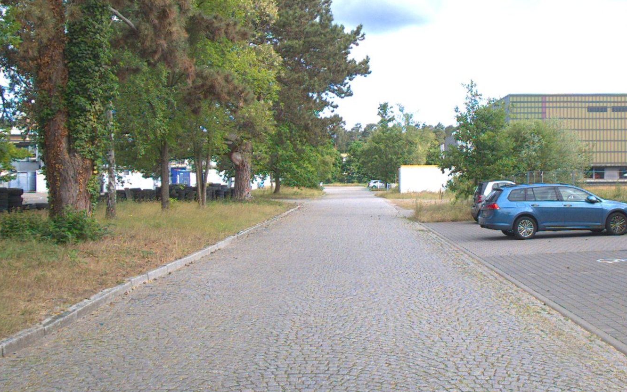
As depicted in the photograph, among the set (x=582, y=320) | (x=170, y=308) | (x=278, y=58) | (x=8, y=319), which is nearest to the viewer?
(x=8, y=319)

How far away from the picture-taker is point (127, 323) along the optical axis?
359 inches

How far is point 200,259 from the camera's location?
16.8m

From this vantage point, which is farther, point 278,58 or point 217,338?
point 278,58

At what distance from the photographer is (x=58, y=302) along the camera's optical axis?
986 cm

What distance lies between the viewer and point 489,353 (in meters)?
7.02

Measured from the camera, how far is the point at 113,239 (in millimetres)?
16006

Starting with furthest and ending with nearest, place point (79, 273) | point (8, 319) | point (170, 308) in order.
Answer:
1. point (79, 273)
2. point (170, 308)
3. point (8, 319)

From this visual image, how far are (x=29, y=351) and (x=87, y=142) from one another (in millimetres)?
8390

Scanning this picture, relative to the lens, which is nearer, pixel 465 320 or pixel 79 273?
pixel 465 320

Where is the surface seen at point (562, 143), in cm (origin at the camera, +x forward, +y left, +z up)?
(6834, -2286, 453)

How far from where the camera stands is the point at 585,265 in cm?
1452

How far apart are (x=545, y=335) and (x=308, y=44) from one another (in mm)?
29180

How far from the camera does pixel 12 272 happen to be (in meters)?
11.1

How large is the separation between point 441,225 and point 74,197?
16210 mm

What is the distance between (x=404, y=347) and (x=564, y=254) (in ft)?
34.5

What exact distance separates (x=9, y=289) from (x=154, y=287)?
7.26ft

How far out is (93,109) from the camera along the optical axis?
619 inches

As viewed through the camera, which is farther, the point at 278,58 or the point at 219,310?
the point at 278,58

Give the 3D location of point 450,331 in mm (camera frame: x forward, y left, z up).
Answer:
(8024, -1450, -1375)

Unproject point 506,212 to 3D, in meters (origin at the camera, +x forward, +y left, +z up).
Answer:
(20.91, -5.37, -0.44)

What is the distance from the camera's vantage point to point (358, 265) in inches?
564

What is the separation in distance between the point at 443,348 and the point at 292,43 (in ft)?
101
